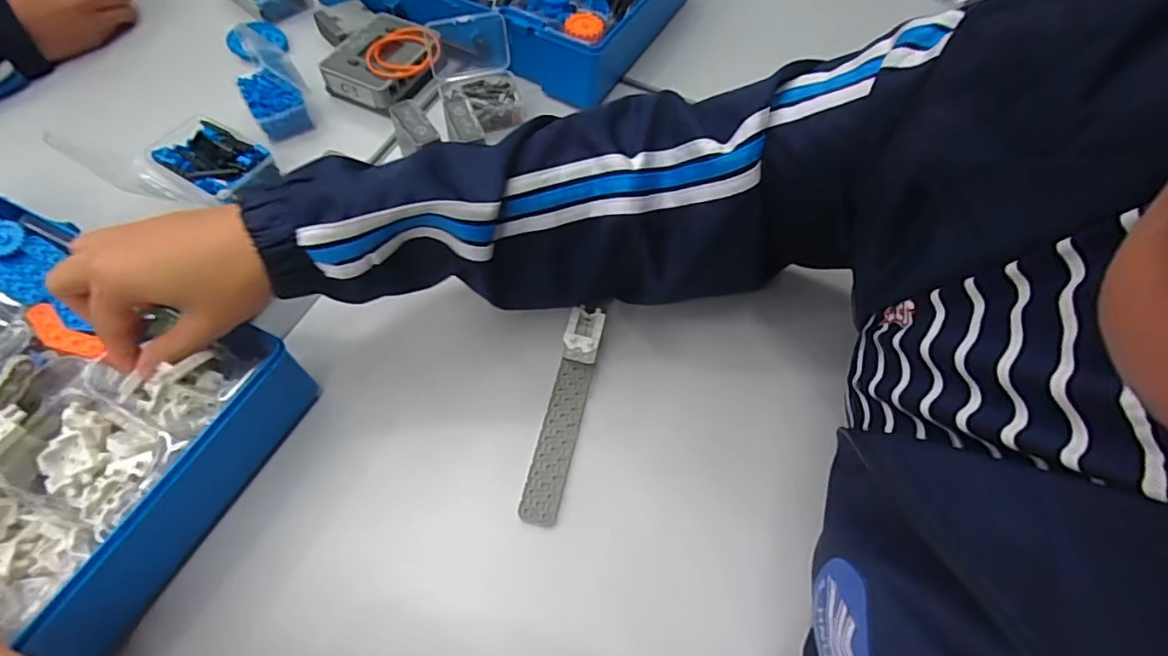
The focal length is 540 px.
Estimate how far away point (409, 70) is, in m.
0.524
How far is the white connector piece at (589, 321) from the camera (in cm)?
39.4
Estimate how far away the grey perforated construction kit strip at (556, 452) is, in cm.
38.6
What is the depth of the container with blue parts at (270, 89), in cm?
50.1
